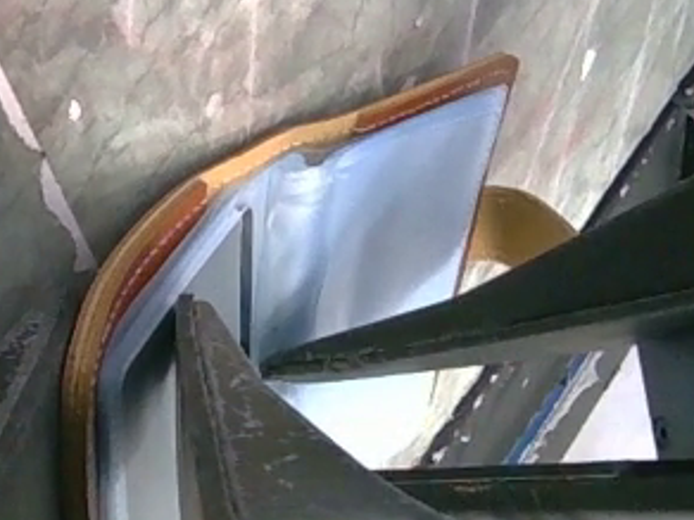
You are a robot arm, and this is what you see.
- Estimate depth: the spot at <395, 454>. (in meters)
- 0.299 meters.
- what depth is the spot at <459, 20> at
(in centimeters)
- 23.1 centimeters.
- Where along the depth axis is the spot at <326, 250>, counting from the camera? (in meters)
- 0.202 meters.
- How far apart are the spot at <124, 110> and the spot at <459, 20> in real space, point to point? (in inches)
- 4.1 inches.
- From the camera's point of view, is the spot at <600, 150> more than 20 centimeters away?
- Yes.
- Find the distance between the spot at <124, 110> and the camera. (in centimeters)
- 15.0 centimeters.
